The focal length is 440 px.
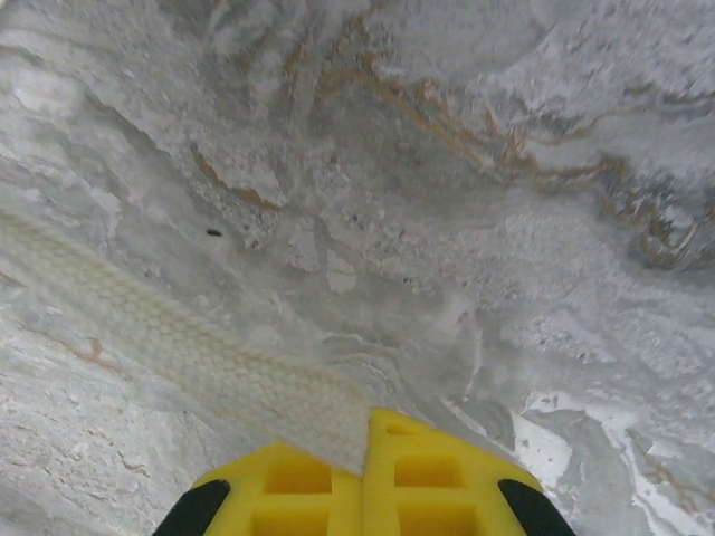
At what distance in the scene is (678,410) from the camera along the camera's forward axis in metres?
0.176

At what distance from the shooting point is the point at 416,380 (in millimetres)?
174

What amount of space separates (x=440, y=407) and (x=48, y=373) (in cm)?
15.9

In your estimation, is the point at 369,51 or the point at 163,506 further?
the point at 163,506

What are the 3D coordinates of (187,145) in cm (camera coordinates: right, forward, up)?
(-6.3, 16.0, 4.5)

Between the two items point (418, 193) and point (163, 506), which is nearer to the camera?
point (418, 193)

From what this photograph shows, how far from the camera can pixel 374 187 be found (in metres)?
0.162

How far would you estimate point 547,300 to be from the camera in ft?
0.553

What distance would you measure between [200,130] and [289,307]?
2.90 inches

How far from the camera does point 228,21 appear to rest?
0.500 feet

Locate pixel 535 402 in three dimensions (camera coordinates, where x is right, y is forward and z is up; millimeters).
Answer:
(72, 176, -54)

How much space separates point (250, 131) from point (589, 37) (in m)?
0.125

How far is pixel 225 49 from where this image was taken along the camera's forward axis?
0.154 m

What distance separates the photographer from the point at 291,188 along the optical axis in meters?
0.162

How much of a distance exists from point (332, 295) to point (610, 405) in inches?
4.79

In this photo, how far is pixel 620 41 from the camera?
0.153m

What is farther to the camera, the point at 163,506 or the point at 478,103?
the point at 163,506
